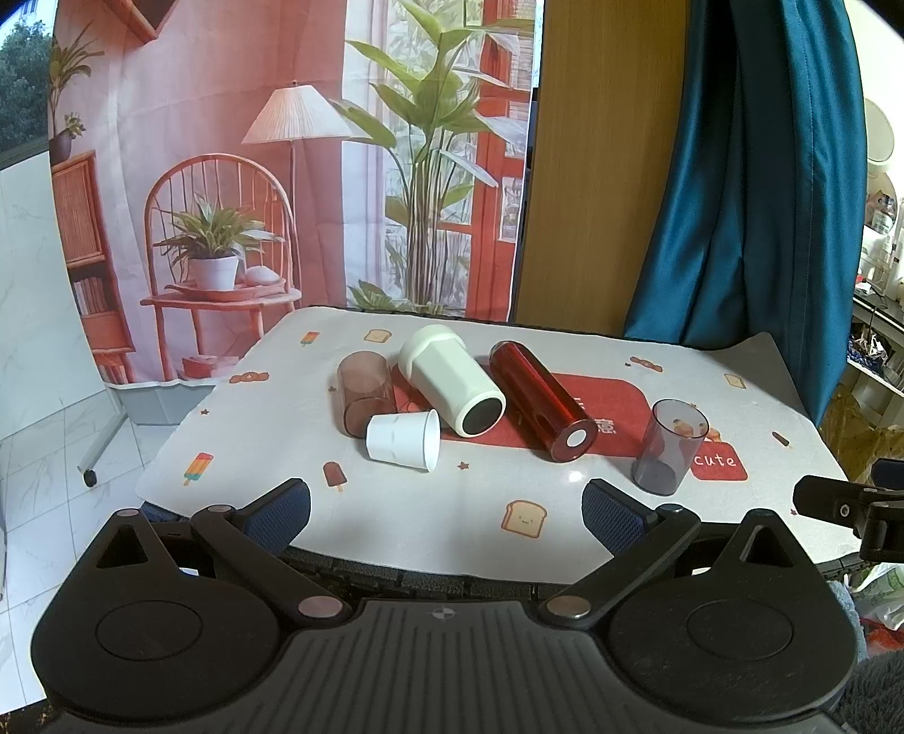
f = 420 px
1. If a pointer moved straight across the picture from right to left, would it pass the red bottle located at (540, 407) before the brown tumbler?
yes
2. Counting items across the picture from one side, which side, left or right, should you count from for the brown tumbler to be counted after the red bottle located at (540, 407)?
right
